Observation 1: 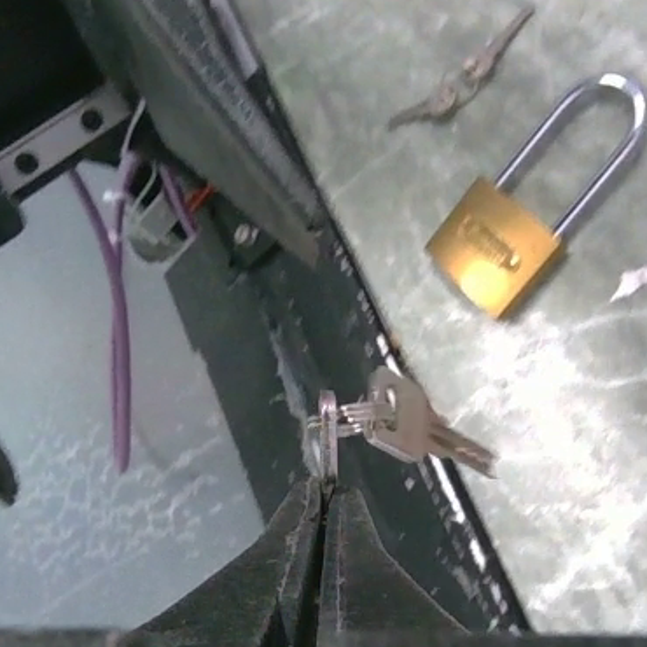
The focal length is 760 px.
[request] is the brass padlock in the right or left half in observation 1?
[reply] Right
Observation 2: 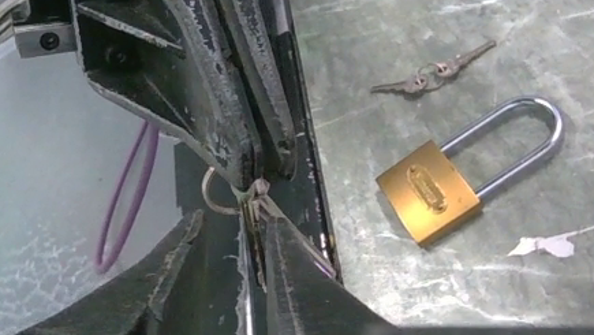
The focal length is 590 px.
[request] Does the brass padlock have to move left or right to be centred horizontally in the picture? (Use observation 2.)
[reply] Left
